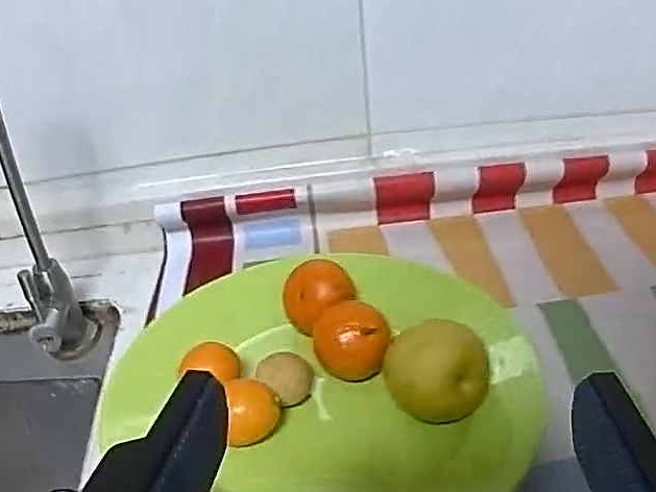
the large green apple @ [438, 363] width estimate: 4.9 centimetres
depth at the green plate: 26.9 centimetres
the large green apple @ [438, 363] z-depth: 28.3 centimetres
